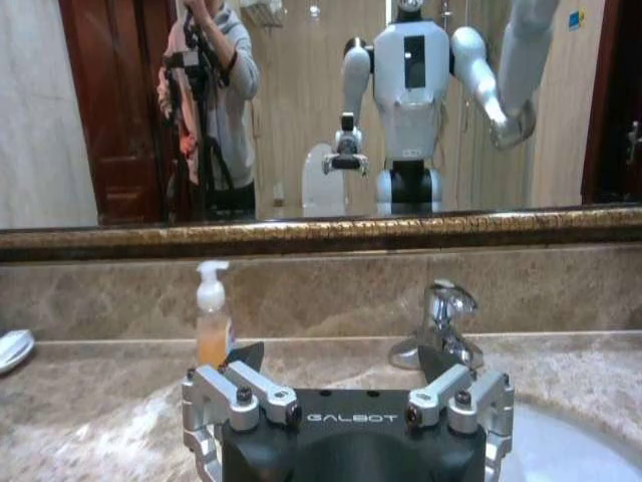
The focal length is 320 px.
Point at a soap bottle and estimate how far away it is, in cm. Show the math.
Position in the image: (215, 330)
Edge pixels: (200, 314), (230, 314)
Span in the image = 230 − 200 = 30 px
Actual span ≈ 3.9 cm
Distance = focal length × actual span / span in the image = 320 × 3.9 / 30 = 41.6 cm
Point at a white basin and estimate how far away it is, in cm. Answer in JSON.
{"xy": [554, 449], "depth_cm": 38.5}
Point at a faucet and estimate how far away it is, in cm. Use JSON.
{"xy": [448, 301], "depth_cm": 39.9}
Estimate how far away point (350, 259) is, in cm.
50.8
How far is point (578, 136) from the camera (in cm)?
145.1
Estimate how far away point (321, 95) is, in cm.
243.3
